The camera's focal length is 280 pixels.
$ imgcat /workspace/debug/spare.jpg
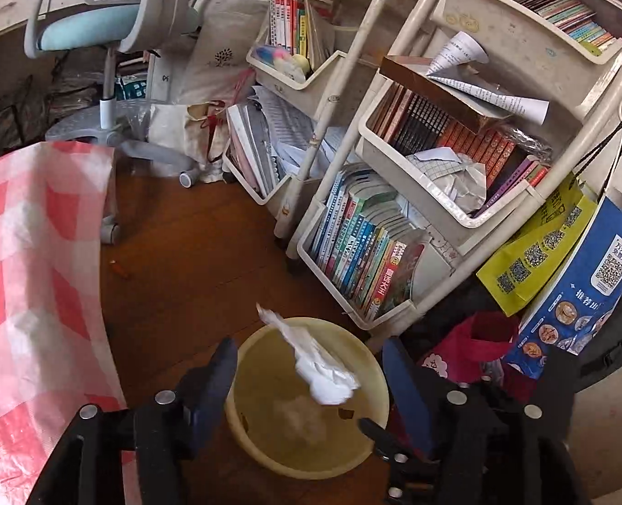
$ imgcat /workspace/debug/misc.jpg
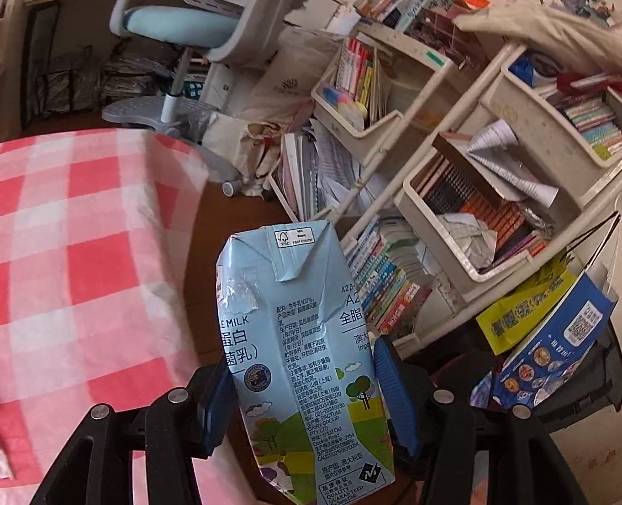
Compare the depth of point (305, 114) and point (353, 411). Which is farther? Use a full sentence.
In terms of distance to the camera, between point (305, 114) and point (353, 411) the larger belongs to point (305, 114).
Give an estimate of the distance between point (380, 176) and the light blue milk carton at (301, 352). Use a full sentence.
The estimated distance from the light blue milk carton at (301, 352) to point (380, 176) is 632 mm.
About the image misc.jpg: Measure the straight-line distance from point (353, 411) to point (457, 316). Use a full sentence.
Measured in 3D, the distance from point (353, 411) to point (457, 316) is 491 mm.
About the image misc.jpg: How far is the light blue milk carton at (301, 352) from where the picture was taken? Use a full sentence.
The distance from the camera to the light blue milk carton at (301, 352) is 103 mm.
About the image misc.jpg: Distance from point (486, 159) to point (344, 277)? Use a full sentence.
The actual distance between point (344, 277) and point (486, 159) is close to 469 mm.
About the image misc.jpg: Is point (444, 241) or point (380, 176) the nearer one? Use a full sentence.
Of point (380, 176) and point (444, 241), the one nearer the lens is point (444, 241).
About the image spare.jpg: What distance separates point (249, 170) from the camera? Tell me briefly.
Point (249, 170) lies at roughly 702 mm from the camera.
